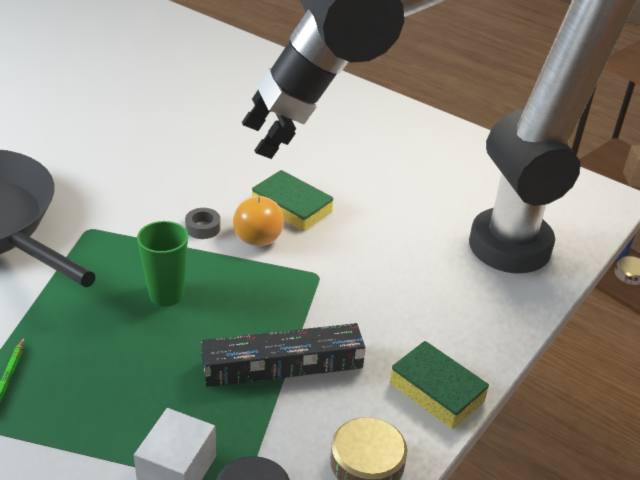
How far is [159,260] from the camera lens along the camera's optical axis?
3.764 ft

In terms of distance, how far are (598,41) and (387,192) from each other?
0.440m

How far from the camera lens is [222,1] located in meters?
3.626

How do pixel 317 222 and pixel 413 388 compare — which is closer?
pixel 413 388

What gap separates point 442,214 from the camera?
1406mm

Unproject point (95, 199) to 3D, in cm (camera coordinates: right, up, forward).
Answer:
(-34.4, 6.2, 138.4)

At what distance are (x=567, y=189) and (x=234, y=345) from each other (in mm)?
501

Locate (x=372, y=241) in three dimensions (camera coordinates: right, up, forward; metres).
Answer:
(0.078, -0.002, 1.344)

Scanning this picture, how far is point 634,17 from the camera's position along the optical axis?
12.030ft

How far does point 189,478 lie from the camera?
3.145ft

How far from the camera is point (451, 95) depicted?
3.148 metres

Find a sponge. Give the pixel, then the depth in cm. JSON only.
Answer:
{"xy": [439, 384], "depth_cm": 108.9}

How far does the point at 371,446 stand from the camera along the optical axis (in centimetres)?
100.7

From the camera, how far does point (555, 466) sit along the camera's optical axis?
193.9 centimetres

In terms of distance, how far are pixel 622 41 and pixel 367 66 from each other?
1.066 m

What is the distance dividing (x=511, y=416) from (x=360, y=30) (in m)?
1.289

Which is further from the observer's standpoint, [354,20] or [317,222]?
[317,222]

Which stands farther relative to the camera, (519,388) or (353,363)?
(519,388)
